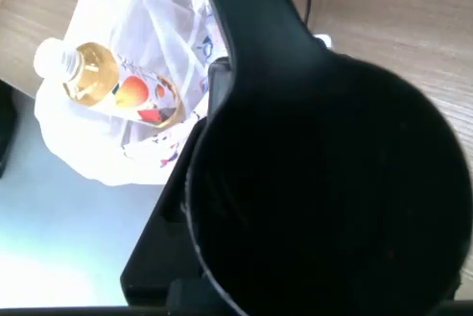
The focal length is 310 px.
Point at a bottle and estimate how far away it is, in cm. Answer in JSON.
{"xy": [109, 85], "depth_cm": 32.4}
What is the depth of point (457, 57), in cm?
30.8
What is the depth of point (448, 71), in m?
0.309
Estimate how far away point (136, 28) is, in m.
0.474
